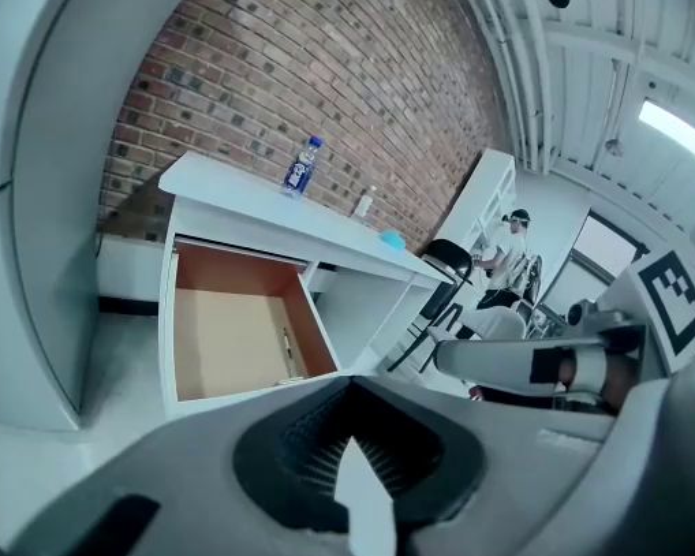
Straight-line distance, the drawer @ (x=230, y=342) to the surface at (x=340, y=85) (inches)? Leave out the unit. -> 41.4
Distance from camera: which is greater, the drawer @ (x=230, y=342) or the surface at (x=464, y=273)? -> surface at (x=464, y=273)
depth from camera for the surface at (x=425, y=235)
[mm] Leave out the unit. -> 1773
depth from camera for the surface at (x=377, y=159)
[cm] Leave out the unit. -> 104.9
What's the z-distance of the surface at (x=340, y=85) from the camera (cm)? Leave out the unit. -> 70.8
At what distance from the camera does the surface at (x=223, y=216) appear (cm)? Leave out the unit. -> 31.7
